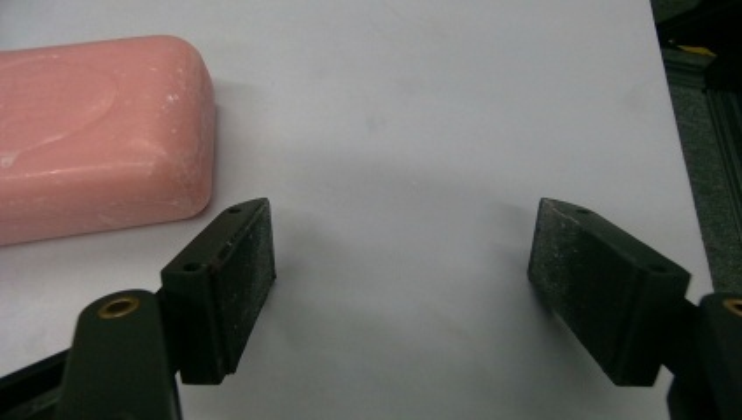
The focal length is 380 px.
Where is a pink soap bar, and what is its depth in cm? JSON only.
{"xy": [107, 102], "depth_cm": 9.7}
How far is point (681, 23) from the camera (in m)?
1.03
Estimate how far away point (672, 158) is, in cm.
12.5
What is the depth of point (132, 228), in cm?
11.2
